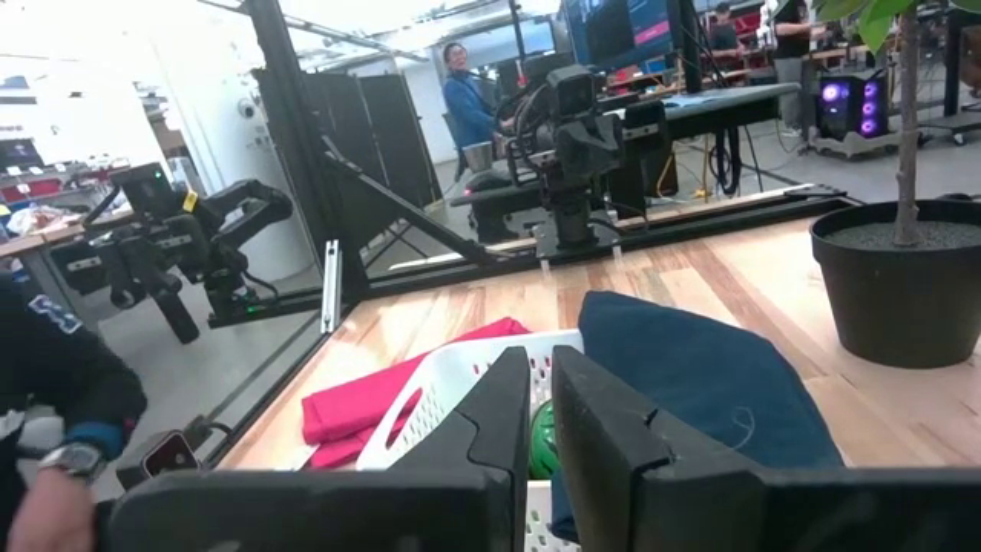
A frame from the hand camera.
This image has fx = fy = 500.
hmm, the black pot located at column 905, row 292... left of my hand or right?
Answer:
right
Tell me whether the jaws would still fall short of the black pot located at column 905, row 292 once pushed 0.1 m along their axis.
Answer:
Yes.
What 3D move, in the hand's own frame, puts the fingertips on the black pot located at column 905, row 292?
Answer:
Right: 0.275 m, down: 0.073 m, forward: 0.221 m.
